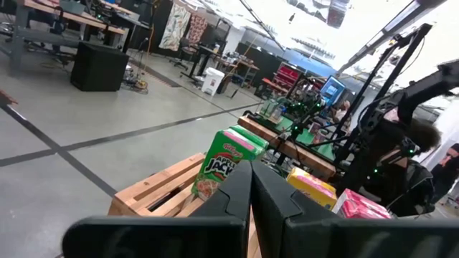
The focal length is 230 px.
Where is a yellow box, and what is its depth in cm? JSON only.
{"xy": [312, 185], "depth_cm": 33.3}
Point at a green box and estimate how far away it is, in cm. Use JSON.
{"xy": [226, 164], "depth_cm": 37.0}
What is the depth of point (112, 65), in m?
3.032
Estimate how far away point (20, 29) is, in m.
2.390
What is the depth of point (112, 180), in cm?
179.0
